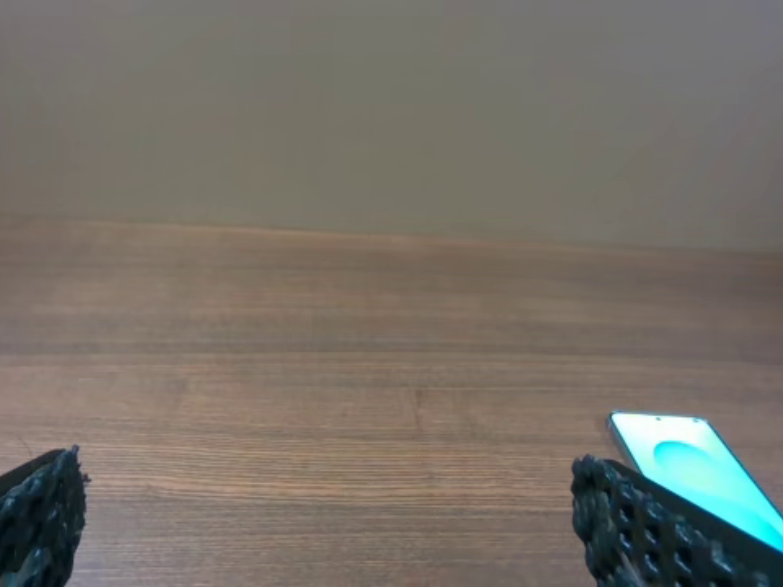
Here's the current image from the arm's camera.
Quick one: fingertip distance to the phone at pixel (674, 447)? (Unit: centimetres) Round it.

34

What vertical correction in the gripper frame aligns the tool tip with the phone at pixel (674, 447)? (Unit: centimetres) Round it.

down 17

